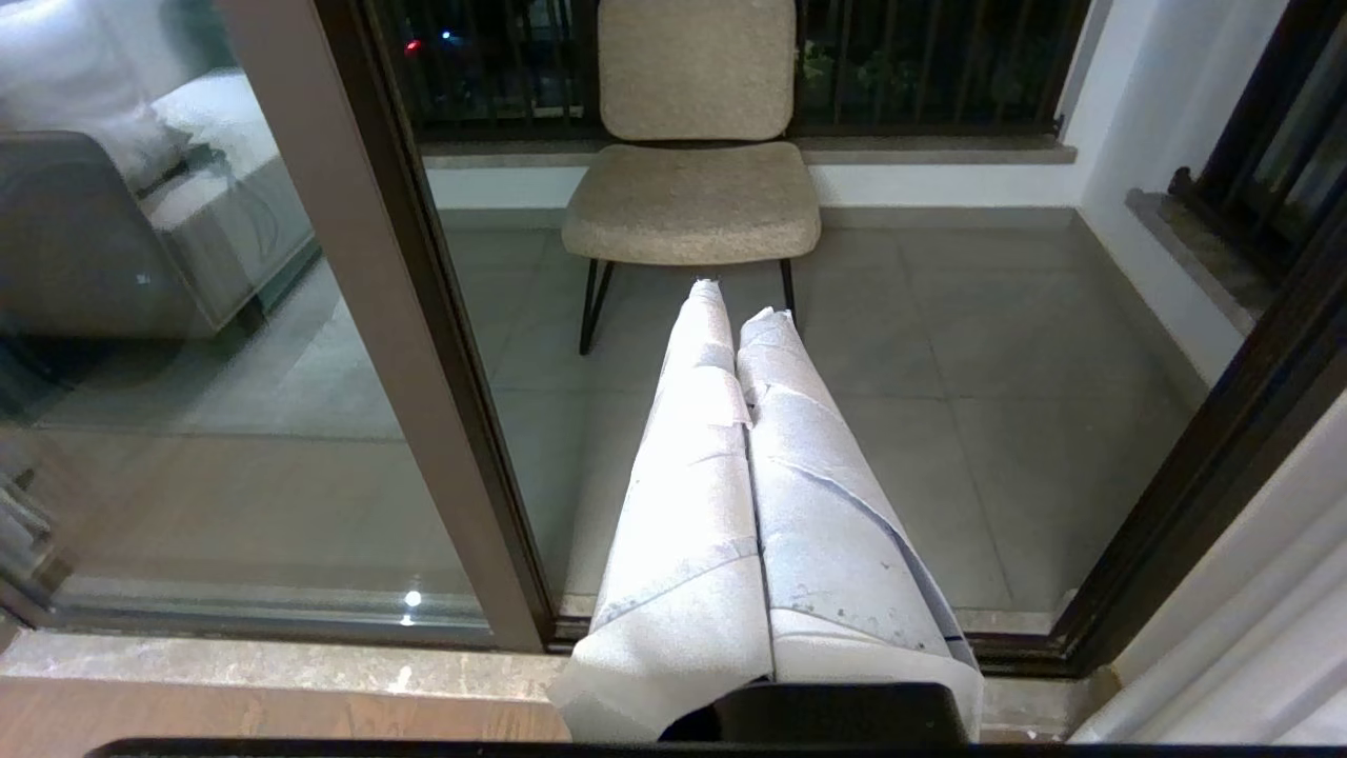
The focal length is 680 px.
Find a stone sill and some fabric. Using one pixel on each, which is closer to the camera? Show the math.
Stone sill: pixel (829, 151), depth ~ 203.3 cm
Fabric: pixel (670, 206), depth ~ 161.6 cm
Depths: 161.6 < 203.3
Closer to the camera: fabric
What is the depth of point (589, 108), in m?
2.09
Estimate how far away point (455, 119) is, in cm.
215.9
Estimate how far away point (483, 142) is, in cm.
212.9
